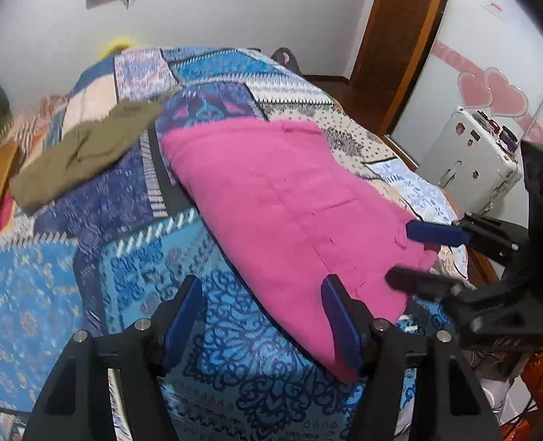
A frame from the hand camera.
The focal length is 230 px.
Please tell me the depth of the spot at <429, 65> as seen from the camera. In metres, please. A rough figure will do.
Approximately 0.83m.
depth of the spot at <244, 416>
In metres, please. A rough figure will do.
Approximately 0.08m.
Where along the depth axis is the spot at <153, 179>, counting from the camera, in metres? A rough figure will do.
Approximately 0.22m.
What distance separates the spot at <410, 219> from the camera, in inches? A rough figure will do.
Approximately 7in.
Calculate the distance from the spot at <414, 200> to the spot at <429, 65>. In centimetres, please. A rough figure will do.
Approximately 120cm.
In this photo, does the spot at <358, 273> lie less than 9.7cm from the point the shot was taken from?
No.
